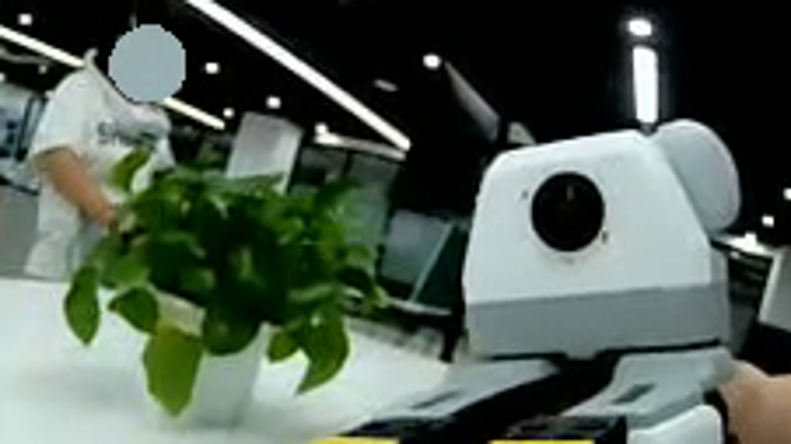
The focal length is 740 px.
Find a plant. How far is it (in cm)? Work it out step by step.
Position in the image: (264, 256)
Edge pixels: (81, 269), (343, 315)
Size in pixels = √((343 − 81)² + (315 − 269)²) = 266 px
True size ≈ 28.2 cm
Depth = focal length × true size ÷ size in pixels = 740 × 28.2 ÷ 266 = 78.5 cm
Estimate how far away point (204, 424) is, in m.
0.79
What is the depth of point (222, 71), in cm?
539.5
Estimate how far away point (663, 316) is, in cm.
18.6
